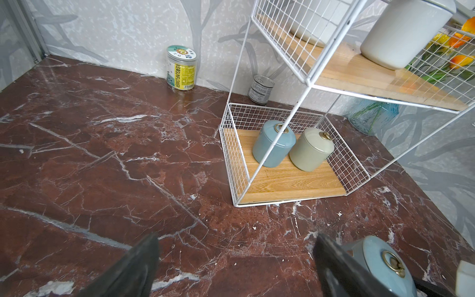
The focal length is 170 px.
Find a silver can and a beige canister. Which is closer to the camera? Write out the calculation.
Silver can: pixel (263, 85), depth ≈ 53.6 cm
Beige canister: pixel (314, 146), depth ≈ 36.3 cm
Compare the depths: 36.3 < 53.6
Closer to the camera: beige canister
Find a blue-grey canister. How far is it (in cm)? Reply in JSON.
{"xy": [271, 128], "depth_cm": 34.7}
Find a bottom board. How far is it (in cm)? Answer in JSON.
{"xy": [282, 183], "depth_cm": 37.4}
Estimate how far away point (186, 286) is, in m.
0.225
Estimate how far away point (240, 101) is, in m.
0.557
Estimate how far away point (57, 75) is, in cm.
38.7
